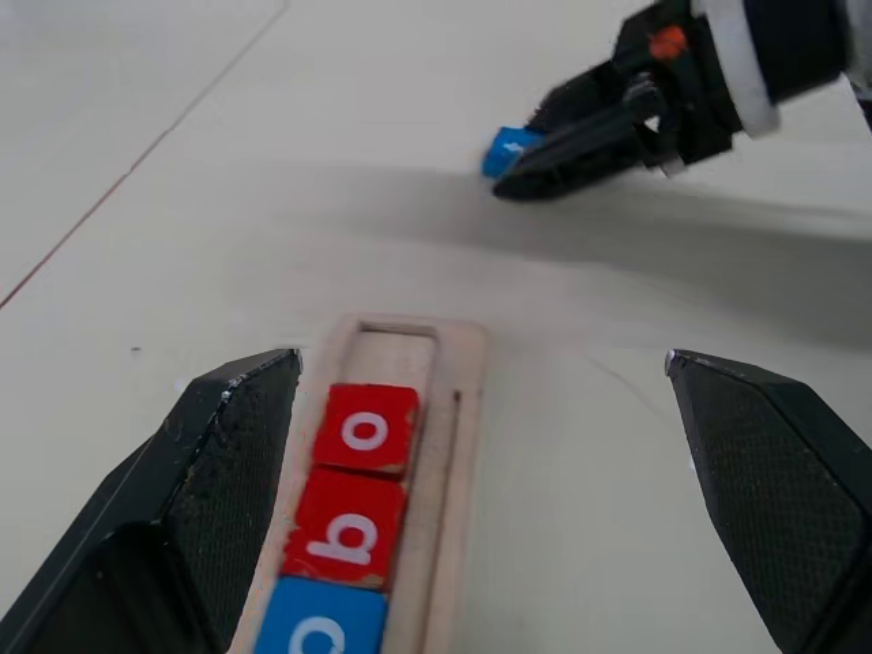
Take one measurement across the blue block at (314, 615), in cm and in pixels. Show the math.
Real size: about 3.2 cm
Edge pixels: (266, 615), (384, 615)
Apparent size = 384 - 266 = 118 px
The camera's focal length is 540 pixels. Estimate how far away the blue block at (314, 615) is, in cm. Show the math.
Distance = focal length * real size / apparent size = 540 * 3.2 / 118 = 14.6 cm
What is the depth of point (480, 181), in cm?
26.2
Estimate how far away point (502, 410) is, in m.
0.189
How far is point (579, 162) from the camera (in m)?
0.236
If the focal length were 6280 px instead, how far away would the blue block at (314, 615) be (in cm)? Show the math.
Distance = focal length * real size / apparent size = 6280 * 3.2 / 118 = 170.3 cm
